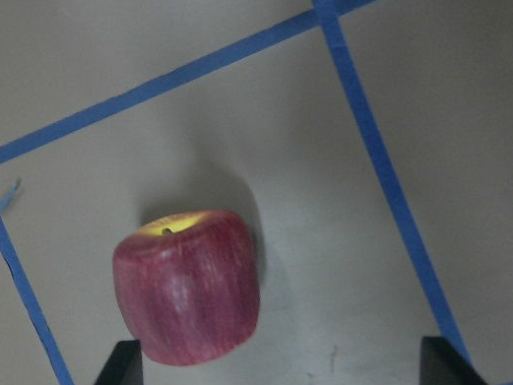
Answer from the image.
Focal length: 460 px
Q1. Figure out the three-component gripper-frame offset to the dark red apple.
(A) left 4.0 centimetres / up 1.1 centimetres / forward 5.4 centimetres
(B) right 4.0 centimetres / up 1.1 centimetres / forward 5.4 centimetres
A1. A

